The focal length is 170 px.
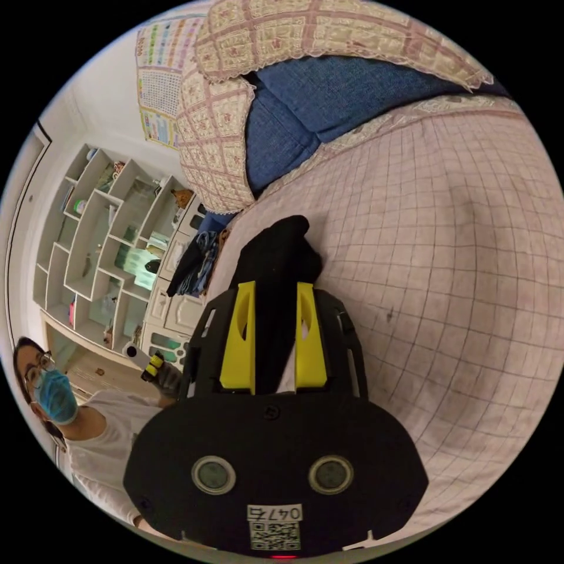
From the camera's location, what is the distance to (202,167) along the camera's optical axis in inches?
27.88

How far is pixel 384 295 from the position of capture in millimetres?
131

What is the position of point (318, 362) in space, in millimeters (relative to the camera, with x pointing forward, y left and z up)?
(68, -17, -33)

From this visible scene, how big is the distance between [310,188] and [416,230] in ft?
0.863

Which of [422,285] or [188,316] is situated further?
[188,316]

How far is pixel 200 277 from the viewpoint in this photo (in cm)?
101.7

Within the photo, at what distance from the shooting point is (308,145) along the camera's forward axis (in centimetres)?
39.7

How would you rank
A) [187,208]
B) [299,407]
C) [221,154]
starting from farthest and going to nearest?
[187,208] → [221,154] → [299,407]

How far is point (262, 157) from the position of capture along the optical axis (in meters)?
0.469

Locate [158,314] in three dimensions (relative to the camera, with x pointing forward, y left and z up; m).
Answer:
(1.634, 1.439, -0.333)

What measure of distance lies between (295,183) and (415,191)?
344 millimetres

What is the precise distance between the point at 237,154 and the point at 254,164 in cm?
7.7

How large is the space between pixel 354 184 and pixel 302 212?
0.395 feet

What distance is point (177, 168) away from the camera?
1408 millimetres

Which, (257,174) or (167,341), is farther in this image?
(167,341)

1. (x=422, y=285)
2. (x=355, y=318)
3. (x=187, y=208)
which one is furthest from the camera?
(x=187, y=208)

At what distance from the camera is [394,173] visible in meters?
0.152

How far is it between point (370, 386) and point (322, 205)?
26.5cm

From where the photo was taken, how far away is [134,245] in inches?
54.25

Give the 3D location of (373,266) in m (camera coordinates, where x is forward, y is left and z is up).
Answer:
(0.151, -0.094, 0.020)

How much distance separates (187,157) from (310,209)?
0.986 m

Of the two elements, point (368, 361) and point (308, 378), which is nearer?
point (308, 378)

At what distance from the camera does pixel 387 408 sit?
9.0cm
